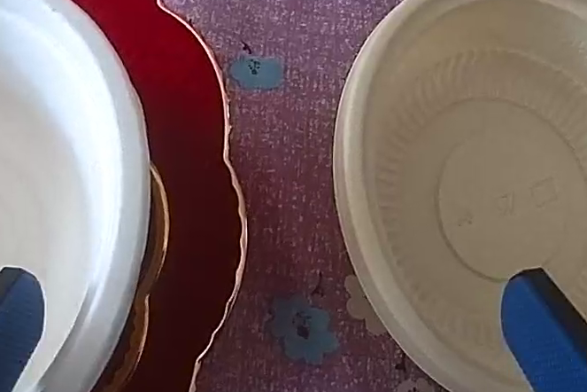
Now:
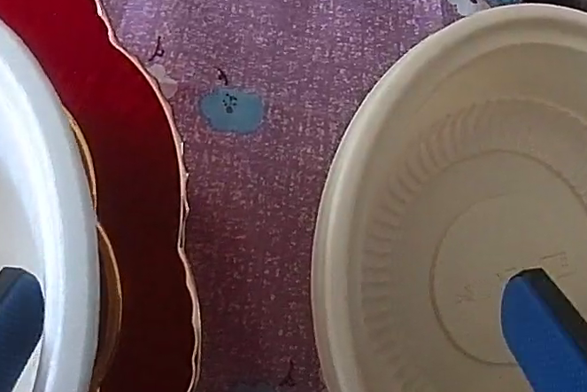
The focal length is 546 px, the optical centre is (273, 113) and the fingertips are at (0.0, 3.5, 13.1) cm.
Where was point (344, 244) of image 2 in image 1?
[357, 175]
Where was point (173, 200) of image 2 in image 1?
[220, 139]
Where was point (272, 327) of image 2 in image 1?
[302, 244]
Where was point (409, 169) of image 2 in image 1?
[407, 112]
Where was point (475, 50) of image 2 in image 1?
[451, 3]
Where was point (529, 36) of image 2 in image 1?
out of view
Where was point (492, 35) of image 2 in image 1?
out of view
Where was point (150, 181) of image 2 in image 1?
[196, 125]
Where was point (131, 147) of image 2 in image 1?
[181, 98]
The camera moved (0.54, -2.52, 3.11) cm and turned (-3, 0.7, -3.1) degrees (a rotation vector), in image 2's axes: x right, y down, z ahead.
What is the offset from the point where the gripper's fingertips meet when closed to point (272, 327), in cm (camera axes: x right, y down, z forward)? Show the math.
Same point in image 1: (302, 244)
Lens distortion: too large to triangulate
Depth by eye ≈ 14.6 cm
Right of the camera ≈ 0.0 cm
Down from the camera ≈ 6.0 cm
Offset = (right, down, depth) − fingertips = (0.0, 6.0, 14.6) − (0.0, 3.5, 13.1) = (0.0, 2.5, 1.5) cm
Between the fingers? no
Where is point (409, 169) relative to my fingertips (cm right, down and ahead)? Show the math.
Same point in image 1: (407, 112)
Lens distortion: small
Corrected for the turn = (407, 112) rotated by (3, -0.7, 3.1) degrees = (401, 91)
Disparity in y = 91 − 169 = -78 px
Pixels from centre = 91 − 113 = -22 px
Depth = (focal length × move down − pixels from centre × move ahead) / disparity = (546 × (-2.52) − (-22) × 3.11) / (-78) = (-1375.92 − (-68.42)) / (-78) = -1307.5 / (-78) = 16.8 cm
Right of the camera = (x − centre x) × depth / focal length = (409 − 273) × 16.8 / 546 = 4.2 cm
Down from the camera = (y − centre y) × depth / focal length = (169 − 113) × 16.8 / 546 = 1.7 cm
Offset = (right, down, depth) − fingertips = (4.2, 1.7, 16.8) − (0.0, 3.5, 13.1) = (4.2, -1.8, 3.7) cm
Between the fingers? no
